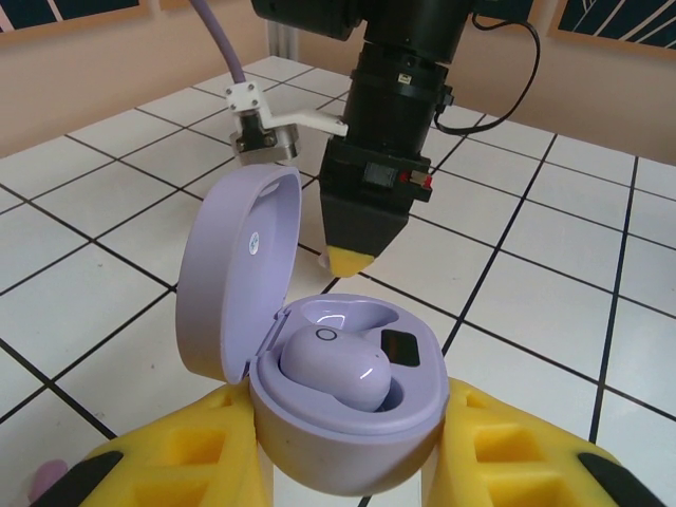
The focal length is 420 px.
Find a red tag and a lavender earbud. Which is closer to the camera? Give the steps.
Red tag: at (427, 183), depth ≈ 24.8 cm
Lavender earbud: at (338, 364), depth ≈ 7.5 cm
Compare the depths: 7.5 < 24.8
Closer to the camera: lavender earbud
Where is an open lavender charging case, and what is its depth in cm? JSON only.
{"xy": [349, 433], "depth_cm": 6.7}
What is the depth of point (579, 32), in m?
0.551
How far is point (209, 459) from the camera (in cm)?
7.0
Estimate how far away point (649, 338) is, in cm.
31.1
